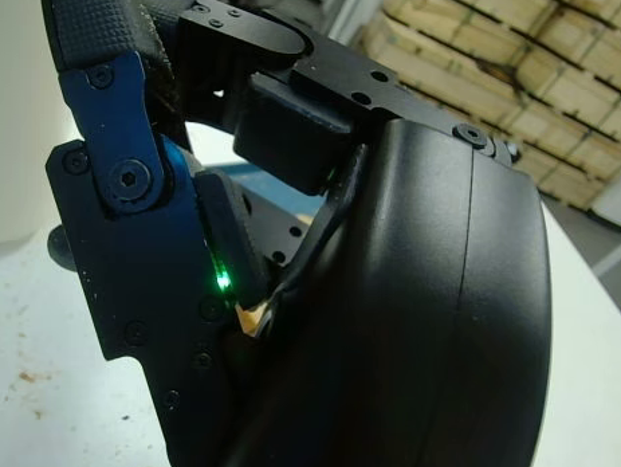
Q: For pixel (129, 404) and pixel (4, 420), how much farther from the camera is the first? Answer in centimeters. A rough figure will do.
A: 3 cm
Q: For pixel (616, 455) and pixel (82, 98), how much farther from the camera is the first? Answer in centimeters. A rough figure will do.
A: 28 cm
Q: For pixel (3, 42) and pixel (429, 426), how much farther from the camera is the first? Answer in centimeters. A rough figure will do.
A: 8 cm
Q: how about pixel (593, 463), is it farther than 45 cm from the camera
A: No
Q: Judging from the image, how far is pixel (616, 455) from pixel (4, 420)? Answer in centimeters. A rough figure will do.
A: 42 cm
